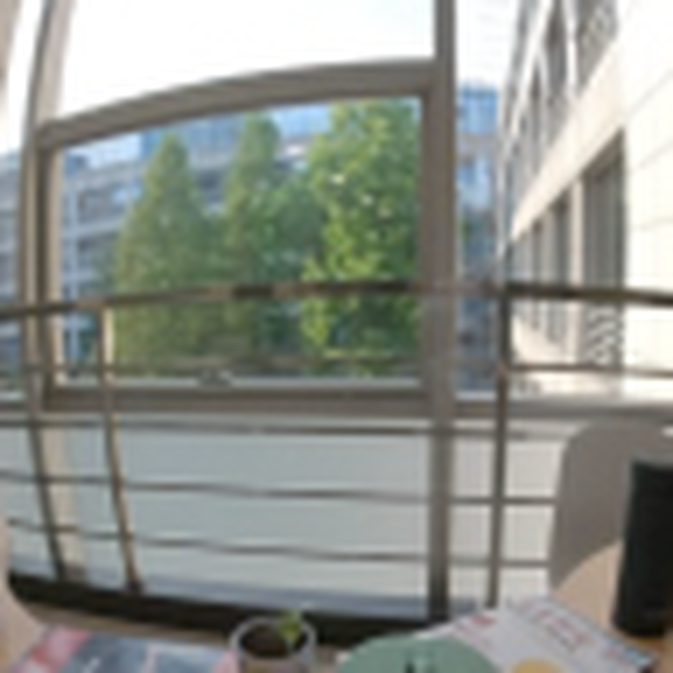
Depth reading at point (613, 403)?
=> 5.8 feet
How far is point (318, 185) to point (648, 452)?
=> 4.1 feet
Point (648, 452) or point (318, 185), farther from camera?
=> point (318, 185)
